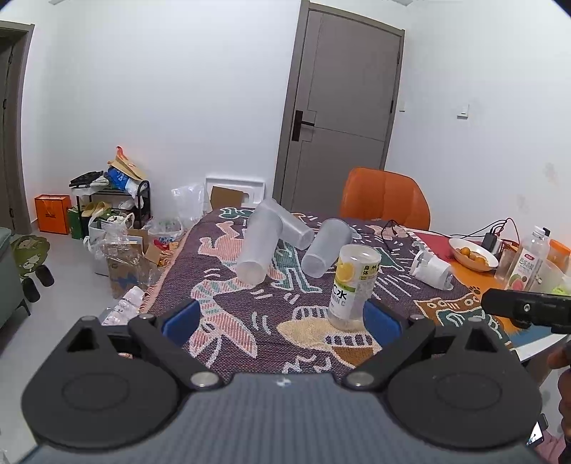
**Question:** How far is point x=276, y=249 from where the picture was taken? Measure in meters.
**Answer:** Its depth is about 0.598 m.

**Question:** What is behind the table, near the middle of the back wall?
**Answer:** It is a tall grey door with a dark handle.

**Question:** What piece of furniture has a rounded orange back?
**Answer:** A chair.

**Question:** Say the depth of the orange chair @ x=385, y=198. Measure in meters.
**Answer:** Depth: 1.138 m.

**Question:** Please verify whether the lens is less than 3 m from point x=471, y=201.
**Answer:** yes

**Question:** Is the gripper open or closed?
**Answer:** It is open.

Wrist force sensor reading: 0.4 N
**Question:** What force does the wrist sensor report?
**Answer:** 0.4 N

